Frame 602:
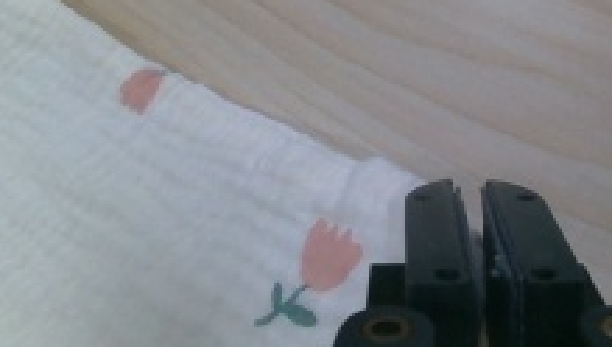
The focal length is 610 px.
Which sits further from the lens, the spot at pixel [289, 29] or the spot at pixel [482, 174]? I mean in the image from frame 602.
The spot at pixel [289, 29].

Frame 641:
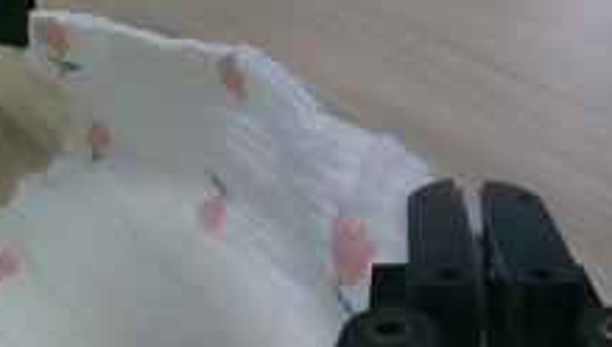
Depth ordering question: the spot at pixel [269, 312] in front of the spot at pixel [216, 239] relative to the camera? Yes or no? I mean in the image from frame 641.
Yes.

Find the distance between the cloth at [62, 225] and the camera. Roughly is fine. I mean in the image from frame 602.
18 cm.

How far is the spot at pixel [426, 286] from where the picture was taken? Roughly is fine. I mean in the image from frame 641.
7 cm.

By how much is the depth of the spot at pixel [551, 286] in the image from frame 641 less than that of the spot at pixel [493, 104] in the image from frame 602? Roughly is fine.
8 cm.

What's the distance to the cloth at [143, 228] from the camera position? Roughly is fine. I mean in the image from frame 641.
27 cm.

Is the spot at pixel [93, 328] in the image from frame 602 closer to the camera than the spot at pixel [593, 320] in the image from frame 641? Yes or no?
No.

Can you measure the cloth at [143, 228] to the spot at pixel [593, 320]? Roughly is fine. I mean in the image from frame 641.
23 cm.

